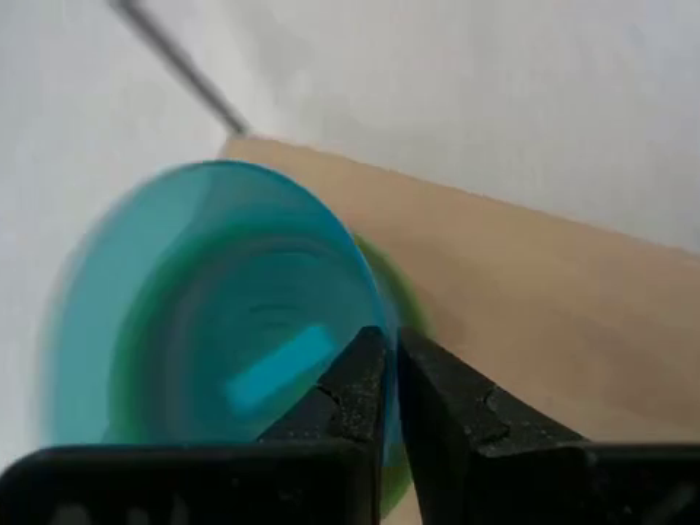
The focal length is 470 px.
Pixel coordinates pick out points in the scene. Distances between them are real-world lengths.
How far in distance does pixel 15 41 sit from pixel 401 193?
14.18 inches

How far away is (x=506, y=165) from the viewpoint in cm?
27.4

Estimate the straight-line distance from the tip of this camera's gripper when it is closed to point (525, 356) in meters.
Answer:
0.116

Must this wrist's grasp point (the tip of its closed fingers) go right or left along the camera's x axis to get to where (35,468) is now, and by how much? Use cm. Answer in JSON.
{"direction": "left", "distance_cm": 3.3}

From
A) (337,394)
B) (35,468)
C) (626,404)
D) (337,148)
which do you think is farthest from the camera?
(337,148)

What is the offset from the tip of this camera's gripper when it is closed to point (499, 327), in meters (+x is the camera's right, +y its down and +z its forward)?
(0.056, 0.008, 0.098)

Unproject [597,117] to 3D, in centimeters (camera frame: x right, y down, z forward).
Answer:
(14.2, -8.3, 27.0)

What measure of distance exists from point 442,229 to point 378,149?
0.303ft

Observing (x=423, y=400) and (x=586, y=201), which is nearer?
(x=423, y=400)

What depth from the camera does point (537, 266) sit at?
0.210m

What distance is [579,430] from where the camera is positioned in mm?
192

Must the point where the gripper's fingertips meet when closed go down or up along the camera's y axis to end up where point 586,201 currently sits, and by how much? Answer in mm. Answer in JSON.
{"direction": "up", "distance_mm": 54}

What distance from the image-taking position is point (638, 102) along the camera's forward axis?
0.879 ft

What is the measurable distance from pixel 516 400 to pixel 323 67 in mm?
289

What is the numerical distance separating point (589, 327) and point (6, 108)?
16.87 inches

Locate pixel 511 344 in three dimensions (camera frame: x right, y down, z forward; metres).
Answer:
(0.070, 0.036, 0.205)

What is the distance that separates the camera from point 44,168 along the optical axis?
341 mm

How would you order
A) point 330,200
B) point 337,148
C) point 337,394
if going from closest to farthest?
point 337,394 → point 330,200 → point 337,148

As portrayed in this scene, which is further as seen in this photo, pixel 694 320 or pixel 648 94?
pixel 648 94

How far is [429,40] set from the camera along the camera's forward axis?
303 millimetres

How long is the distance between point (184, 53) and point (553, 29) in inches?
9.81

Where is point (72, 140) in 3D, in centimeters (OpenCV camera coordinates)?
(-20.3, -8.9, 34.1)

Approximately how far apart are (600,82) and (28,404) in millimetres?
405

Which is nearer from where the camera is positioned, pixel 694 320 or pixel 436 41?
pixel 694 320

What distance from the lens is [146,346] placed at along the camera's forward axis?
15.7cm

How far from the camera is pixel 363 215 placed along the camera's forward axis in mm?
231

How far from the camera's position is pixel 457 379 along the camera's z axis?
3.07 inches
